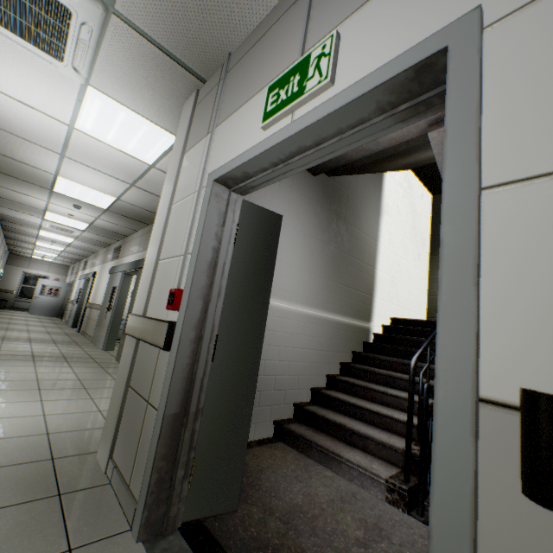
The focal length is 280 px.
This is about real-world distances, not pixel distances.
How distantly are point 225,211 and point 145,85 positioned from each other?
6.00 feet

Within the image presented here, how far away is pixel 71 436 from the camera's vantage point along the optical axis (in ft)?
8.07

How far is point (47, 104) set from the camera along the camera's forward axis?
313 cm

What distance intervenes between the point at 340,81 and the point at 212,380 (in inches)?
69.5

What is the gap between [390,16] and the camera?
106 centimetres

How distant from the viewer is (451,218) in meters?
0.70

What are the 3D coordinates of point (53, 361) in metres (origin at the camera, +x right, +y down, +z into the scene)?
(-4.18, 1.59, 5.17)

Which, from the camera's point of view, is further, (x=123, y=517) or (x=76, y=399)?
(x=76, y=399)

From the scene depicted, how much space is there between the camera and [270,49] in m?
1.75

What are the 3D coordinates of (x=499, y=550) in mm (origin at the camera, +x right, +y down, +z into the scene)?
(424, 521, 525)

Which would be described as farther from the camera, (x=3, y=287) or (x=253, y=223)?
(x=3, y=287)

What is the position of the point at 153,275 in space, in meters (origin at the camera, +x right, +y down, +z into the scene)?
(-1.01, -0.01, 2.27)

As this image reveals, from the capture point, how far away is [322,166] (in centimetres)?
360

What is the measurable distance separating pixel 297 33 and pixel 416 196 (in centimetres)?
579

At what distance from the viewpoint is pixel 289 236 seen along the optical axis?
3.48 meters

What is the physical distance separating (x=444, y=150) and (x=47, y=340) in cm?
960

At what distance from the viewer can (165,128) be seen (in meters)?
3.23

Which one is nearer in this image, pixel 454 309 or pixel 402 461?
pixel 454 309

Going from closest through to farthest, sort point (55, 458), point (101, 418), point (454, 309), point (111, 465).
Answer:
point (454, 309) → point (111, 465) → point (55, 458) → point (101, 418)

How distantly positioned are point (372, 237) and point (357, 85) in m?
4.10

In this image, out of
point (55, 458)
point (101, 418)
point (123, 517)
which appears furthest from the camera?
point (101, 418)

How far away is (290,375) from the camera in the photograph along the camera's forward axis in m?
3.40

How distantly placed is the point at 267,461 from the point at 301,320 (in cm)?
158
